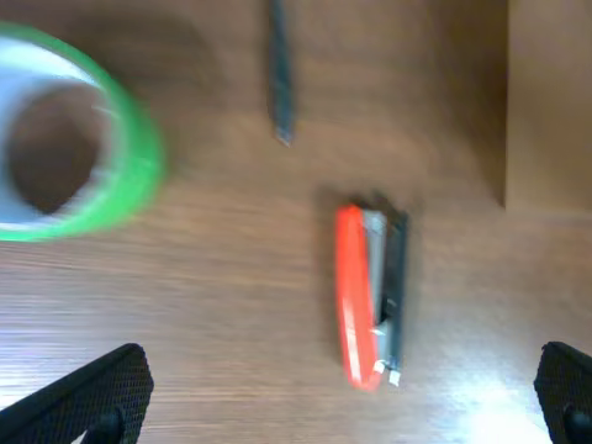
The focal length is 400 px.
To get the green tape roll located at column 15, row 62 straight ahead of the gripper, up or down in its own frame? Move the gripper up.
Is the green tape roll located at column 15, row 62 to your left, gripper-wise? Yes.
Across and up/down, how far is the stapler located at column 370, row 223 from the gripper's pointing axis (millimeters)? It's 13 millimeters right and 30 millimeters down.
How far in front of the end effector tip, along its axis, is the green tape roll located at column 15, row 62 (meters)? 0.123 meters more.
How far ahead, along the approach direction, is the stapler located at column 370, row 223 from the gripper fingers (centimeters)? I'd say 13.7 centimeters.
